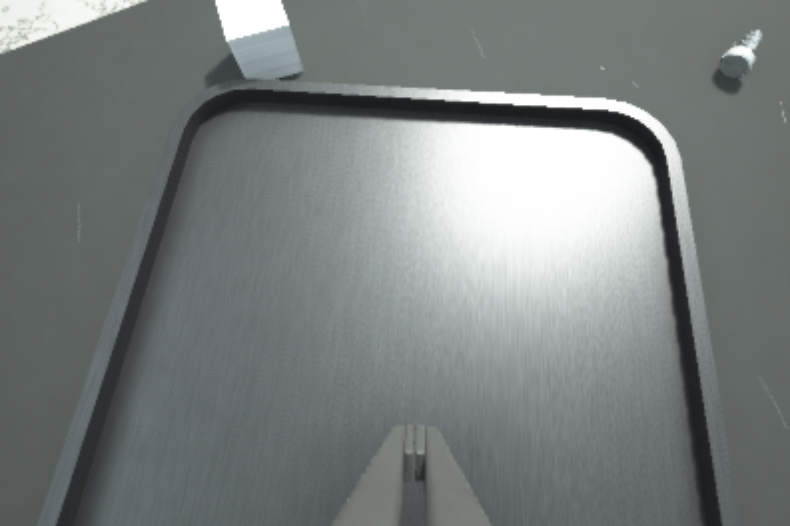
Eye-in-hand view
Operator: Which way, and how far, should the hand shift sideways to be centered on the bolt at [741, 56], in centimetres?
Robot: Right by 17.0 cm.
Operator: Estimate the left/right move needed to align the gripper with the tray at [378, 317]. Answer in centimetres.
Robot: Left by 1.7 cm.
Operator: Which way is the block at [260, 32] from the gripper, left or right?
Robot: Left.
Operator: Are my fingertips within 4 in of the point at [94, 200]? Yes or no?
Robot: No.
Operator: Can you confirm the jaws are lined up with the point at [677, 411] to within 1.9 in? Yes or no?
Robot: No.
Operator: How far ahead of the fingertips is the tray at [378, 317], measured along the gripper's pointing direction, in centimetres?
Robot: 6.1 cm.
